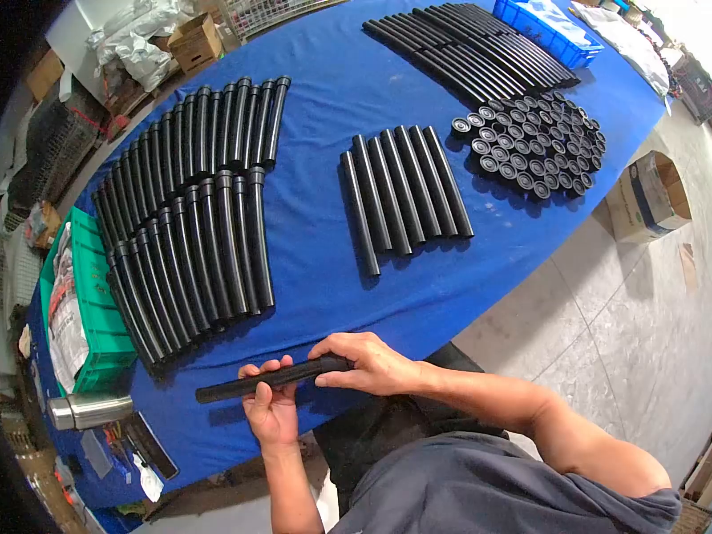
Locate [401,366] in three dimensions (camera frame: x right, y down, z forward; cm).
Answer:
(5.6, 12.5, 32.2)

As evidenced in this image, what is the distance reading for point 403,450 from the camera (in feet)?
1.185

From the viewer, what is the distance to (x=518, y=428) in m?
0.290

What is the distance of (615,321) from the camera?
0.903m

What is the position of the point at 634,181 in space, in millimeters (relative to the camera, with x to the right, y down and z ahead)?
(1313, -429, 729)

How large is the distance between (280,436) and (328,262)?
0.903 ft

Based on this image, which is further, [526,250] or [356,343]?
[526,250]

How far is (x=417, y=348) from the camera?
0.396 meters

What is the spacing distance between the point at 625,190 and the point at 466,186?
1259 mm

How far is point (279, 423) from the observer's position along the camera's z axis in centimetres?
33.6

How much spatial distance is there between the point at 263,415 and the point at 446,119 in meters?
0.589

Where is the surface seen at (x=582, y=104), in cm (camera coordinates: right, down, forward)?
(54.9, -42.0, 40.8)

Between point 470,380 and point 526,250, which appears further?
point 526,250

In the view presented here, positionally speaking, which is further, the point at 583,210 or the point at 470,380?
the point at 583,210

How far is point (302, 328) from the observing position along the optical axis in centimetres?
40.3

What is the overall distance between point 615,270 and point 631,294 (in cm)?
19.6

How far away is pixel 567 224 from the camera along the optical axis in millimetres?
405

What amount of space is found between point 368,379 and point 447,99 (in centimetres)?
53.8

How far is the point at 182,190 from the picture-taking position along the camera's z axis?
416 millimetres

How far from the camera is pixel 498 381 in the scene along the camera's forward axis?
323mm

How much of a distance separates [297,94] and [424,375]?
1.950ft
